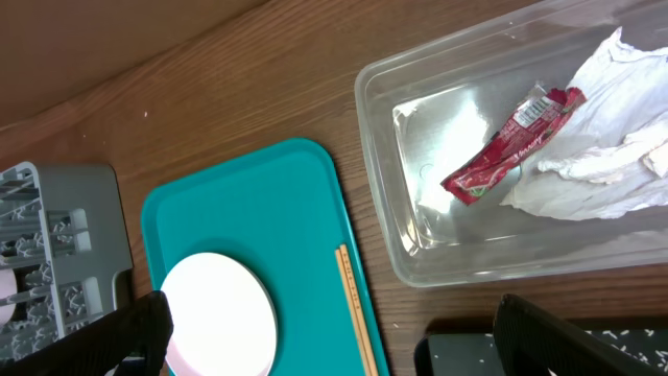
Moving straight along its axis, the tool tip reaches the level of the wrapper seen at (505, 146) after 23 centimeters.
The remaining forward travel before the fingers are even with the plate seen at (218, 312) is 27 centimeters.
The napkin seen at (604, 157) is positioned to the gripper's right.
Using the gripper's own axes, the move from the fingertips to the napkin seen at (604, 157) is 23 centimeters right, 2 centimeters down and 19 centimeters forward.
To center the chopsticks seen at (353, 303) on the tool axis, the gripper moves 2 centimeters right and 21 centimeters down.
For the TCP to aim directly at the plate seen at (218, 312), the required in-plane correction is 15 centimeters left and 27 centimeters down.
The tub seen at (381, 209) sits 18 centimeters from the gripper's fingertips.
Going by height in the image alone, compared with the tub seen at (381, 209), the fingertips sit lower.
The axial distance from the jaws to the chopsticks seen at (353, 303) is 22 centimeters.
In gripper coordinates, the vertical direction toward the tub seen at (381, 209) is down.
